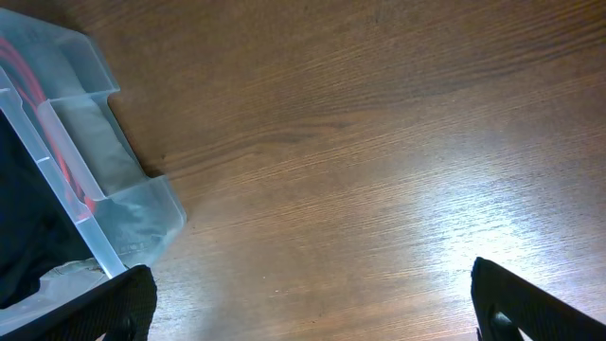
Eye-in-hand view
Left or right of the gripper: the black garment near (43, 244)?

left

I need the approach-axis distance from the fingertips to the black garment near (43, 244). (Unit: centimetres) No need to be exact. Number only.

18

